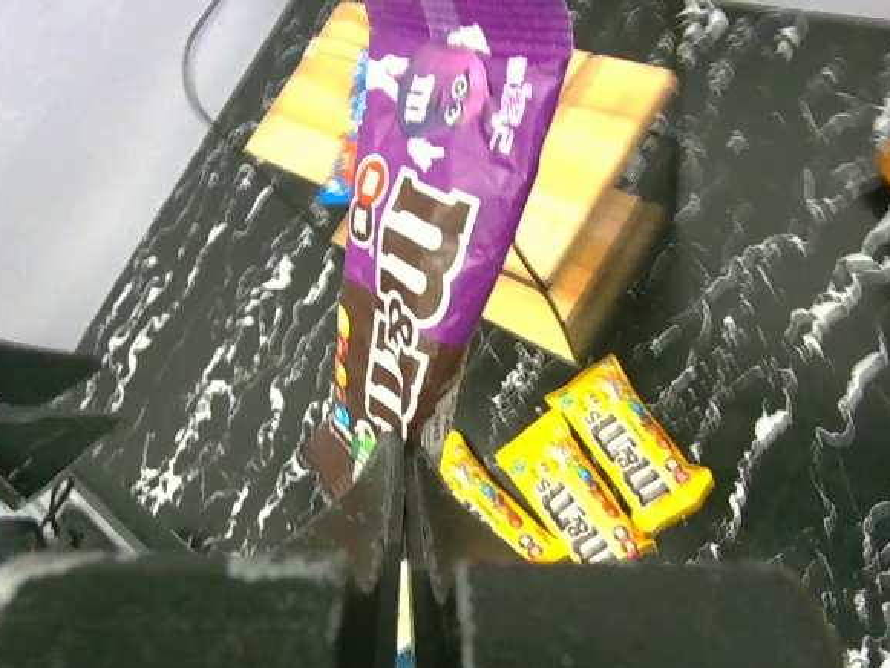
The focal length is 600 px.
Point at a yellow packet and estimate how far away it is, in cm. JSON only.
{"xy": [662, 489], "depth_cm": 42.9}
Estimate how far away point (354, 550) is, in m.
0.077
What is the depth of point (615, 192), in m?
0.512
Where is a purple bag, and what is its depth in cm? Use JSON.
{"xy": [464, 75], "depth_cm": 10.9}
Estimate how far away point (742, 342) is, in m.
0.455
